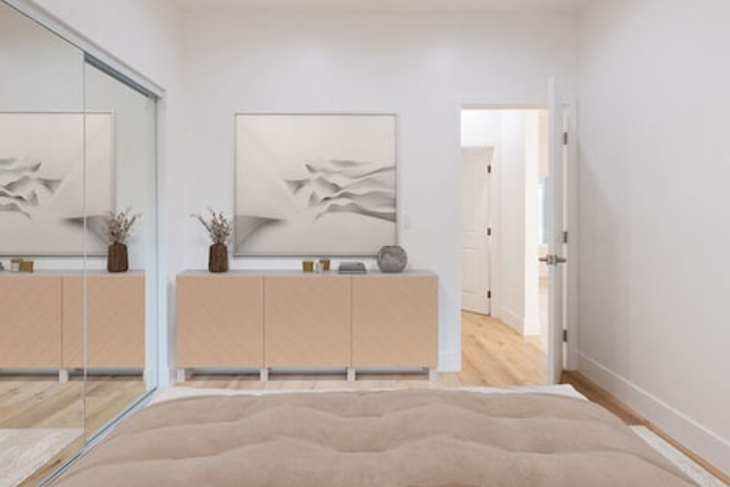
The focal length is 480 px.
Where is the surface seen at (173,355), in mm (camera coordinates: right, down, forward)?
(-1465, 847, 3655)

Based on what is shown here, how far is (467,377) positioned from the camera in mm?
3838

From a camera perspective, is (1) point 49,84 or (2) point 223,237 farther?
(2) point 223,237

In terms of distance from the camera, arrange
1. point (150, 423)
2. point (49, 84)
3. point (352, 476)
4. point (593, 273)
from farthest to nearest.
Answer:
1. point (593, 273)
2. point (49, 84)
3. point (150, 423)
4. point (352, 476)

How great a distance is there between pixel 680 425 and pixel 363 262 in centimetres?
223

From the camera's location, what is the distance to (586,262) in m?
3.83

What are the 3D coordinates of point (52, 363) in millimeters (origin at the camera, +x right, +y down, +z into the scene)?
(-1462, 556, 2202)

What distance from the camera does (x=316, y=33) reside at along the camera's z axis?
3805 millimetres

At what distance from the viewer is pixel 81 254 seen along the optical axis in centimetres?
239

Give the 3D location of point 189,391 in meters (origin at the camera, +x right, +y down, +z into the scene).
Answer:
(-0.65, 0.54, 1.78)

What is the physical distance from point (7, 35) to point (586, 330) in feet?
13.2

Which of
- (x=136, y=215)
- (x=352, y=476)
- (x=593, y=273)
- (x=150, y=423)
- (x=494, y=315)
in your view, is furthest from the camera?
(x=494, y=315)

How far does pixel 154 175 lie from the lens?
134 inches

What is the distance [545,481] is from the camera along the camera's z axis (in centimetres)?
113

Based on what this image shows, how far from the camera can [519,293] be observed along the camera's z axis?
5271mm

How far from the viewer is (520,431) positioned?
1.36 metres

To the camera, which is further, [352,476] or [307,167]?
[307,167]

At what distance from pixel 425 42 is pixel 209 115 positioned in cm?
185

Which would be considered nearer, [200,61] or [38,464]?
[38,464]

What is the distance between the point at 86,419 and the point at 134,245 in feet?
3.39

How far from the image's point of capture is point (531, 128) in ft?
16.9

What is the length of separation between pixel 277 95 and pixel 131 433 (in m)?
3.02

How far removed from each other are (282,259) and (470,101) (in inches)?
78.4
